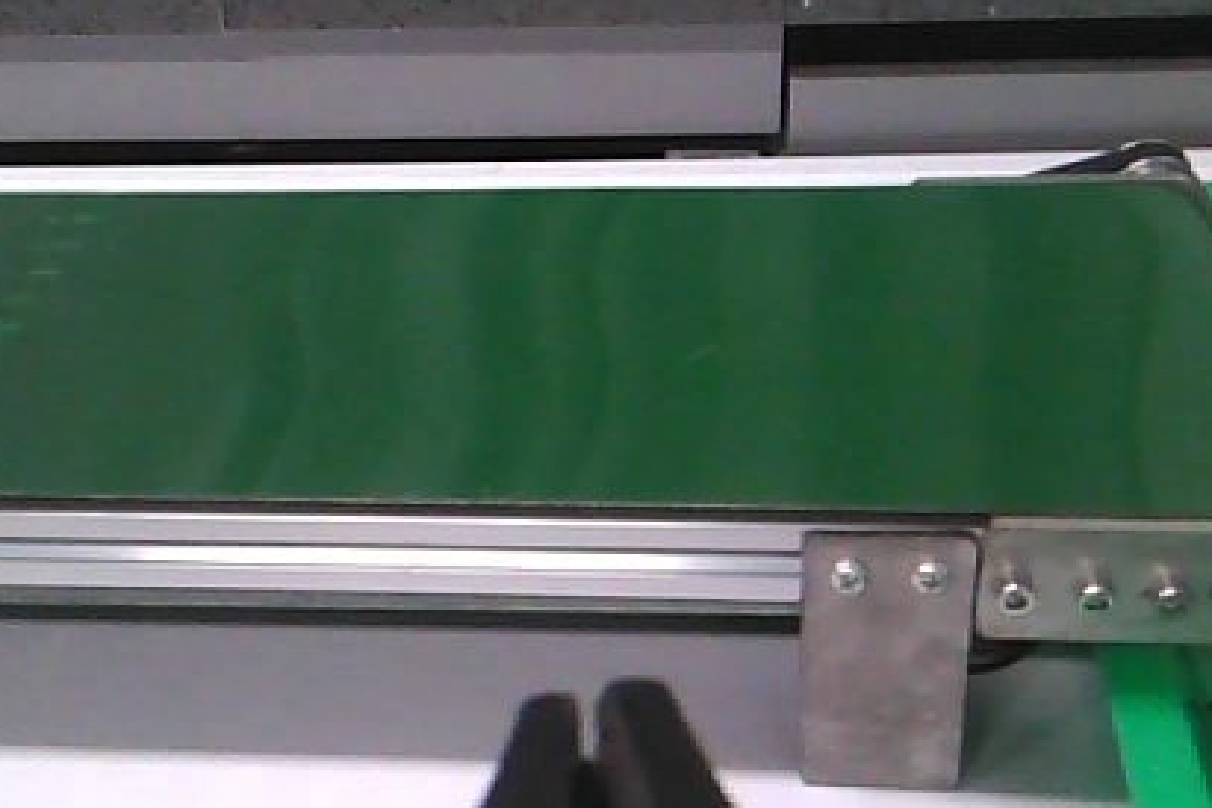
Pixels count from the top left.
Say the depth of the metal bracket. Report lengths in inches. No need to be exact. -> ~11 inches
